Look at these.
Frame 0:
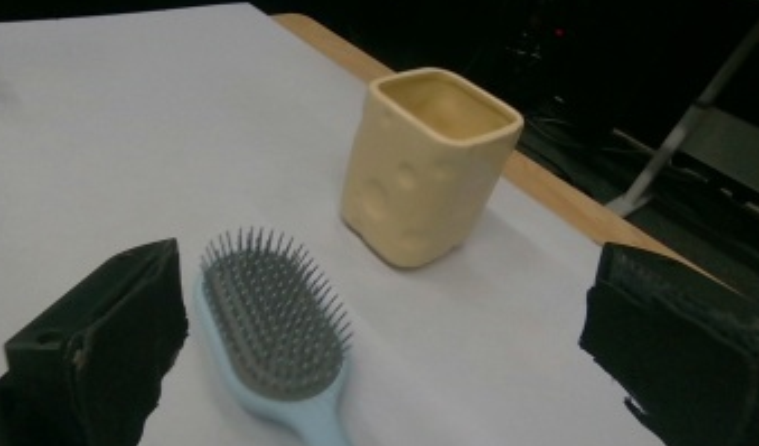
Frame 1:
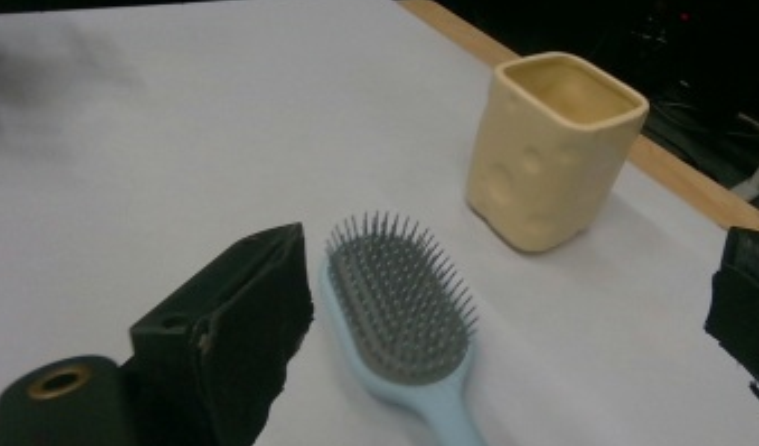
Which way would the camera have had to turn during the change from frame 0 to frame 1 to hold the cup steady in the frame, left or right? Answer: Right
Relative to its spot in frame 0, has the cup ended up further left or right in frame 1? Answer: Right
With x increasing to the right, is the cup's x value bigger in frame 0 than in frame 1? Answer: No
